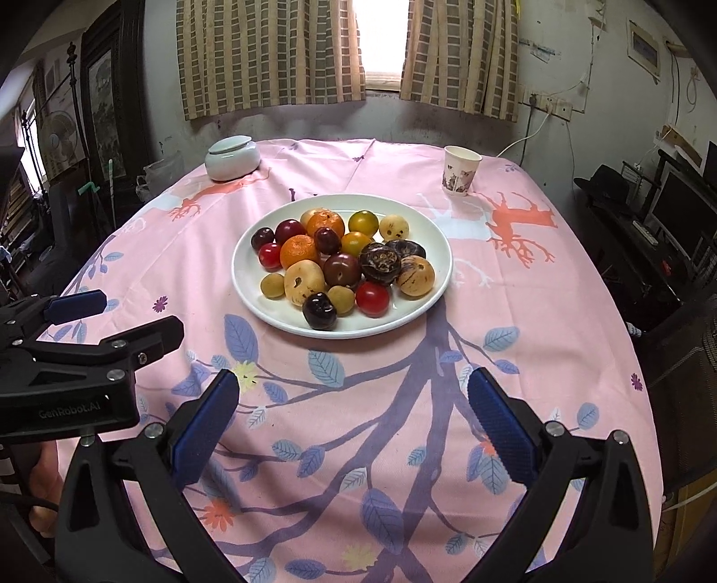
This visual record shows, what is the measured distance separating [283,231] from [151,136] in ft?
5.561

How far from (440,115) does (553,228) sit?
2.823ft

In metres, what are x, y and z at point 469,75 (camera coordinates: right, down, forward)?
(0.405, -0.767, 0.683)

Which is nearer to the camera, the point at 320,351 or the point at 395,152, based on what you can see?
the point at 320,351

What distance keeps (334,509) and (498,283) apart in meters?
0.297

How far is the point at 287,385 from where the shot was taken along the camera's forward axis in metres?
0.229

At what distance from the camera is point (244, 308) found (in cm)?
29.2

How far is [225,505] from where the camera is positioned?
0.478ft

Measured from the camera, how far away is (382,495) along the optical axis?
0.162 meters

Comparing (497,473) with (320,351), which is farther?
(320,351)

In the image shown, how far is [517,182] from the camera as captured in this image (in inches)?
20.53

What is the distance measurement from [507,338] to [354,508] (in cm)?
21.5

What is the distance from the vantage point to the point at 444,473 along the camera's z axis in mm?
170

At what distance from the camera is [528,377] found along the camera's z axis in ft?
0.720

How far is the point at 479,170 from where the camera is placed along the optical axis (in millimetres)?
569

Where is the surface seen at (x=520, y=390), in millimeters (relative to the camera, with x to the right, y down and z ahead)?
(154, 91, 211)

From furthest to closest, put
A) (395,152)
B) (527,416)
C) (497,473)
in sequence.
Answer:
(395,152)
(497,473)
(527,416)

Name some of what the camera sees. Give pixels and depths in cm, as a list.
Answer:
- pink floral cloth [538,314]: 26.6 cm
- lidded pale ceramic jar [232,158]: 52.7 cm
- paper cup [460,171]: 43.8 cm
- white plate [251,296]: 27.7 cm
